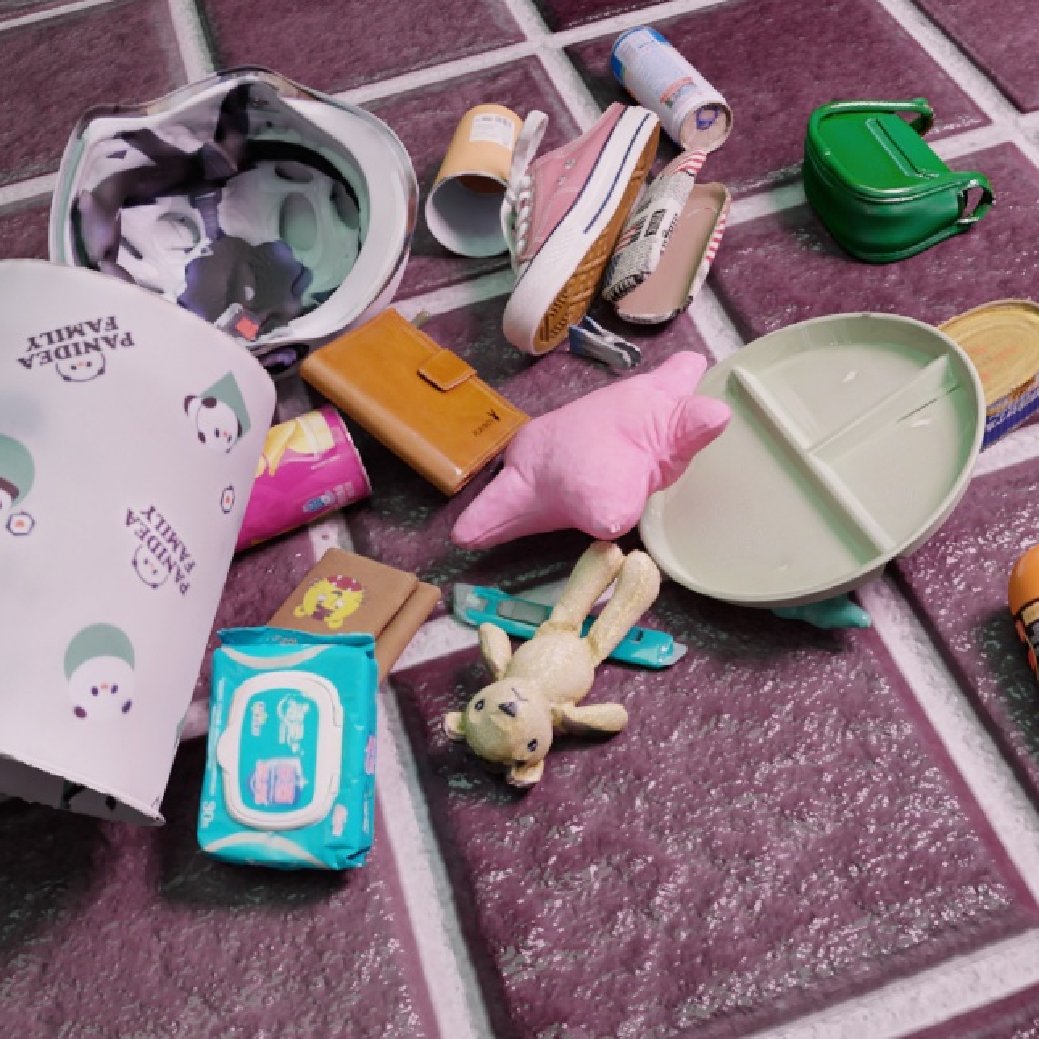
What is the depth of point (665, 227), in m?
1.06
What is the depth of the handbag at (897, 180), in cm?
112.4
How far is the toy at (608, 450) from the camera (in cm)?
92.0
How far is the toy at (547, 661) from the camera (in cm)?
85.6
